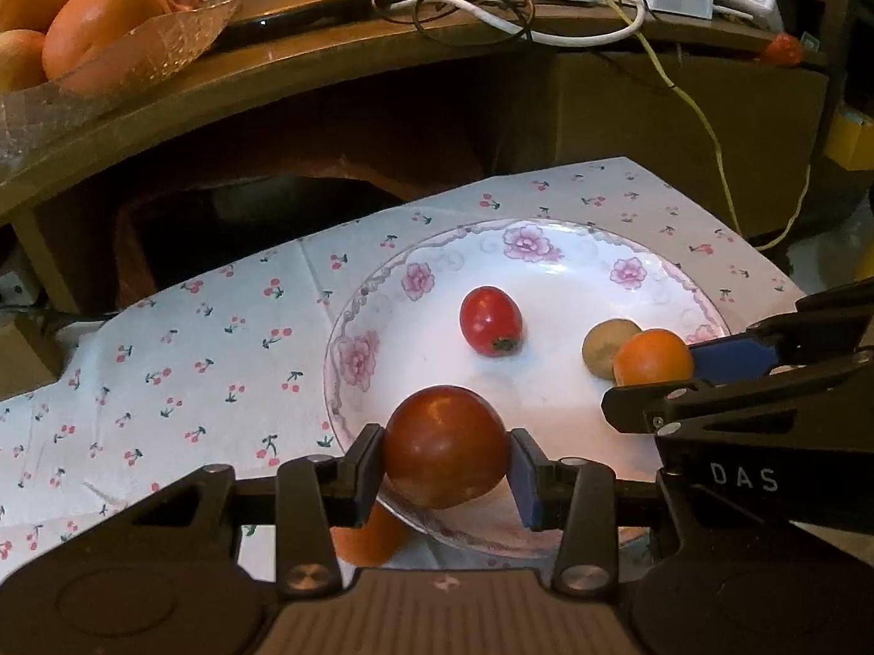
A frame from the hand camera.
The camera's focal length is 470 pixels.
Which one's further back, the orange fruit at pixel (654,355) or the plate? The plate.
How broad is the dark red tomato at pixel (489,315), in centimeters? 2.9 cm.
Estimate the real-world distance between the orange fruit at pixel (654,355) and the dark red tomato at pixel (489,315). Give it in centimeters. 7.7 cm.
